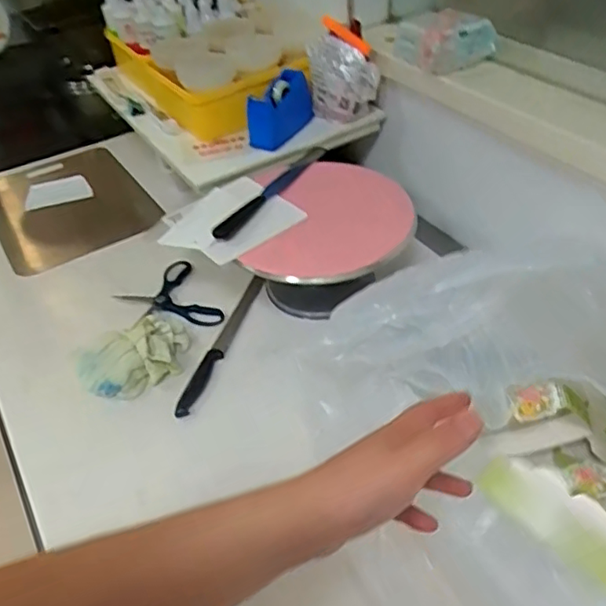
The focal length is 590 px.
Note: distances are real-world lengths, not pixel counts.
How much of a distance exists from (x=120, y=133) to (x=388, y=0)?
72.9 cm

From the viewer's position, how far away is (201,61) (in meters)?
1.03

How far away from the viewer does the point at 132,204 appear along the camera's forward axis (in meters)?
1.32

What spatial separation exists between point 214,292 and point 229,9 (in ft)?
2.28

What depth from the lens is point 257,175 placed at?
1.00m

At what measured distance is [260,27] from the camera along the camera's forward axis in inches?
44.92

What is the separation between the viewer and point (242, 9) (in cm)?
129.4

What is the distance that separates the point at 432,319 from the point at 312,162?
0.53m

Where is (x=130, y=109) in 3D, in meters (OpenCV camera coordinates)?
(-0.336, -0.377, 1.156)

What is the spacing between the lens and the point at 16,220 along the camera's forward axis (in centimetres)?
120.5

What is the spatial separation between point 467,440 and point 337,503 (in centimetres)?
9.0

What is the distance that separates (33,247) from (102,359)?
55.7 centimetres

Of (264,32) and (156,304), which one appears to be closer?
(156,304)

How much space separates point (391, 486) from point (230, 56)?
92.3 cm

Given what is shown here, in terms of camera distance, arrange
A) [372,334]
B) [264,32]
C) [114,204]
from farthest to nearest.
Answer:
[114,204]
[264,32]
[372,334]

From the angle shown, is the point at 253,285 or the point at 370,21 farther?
the point at 370,21

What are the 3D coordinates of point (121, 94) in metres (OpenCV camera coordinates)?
(-0.383, -0.440, 1.251)

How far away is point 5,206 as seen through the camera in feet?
4.02

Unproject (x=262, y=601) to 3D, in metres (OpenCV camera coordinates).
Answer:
(-0.041, 0.302, 0.599)

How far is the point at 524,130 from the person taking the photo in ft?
3.28

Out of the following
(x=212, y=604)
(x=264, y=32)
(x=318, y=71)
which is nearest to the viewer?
(x=212, y=604)

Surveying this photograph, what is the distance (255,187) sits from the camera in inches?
36.26
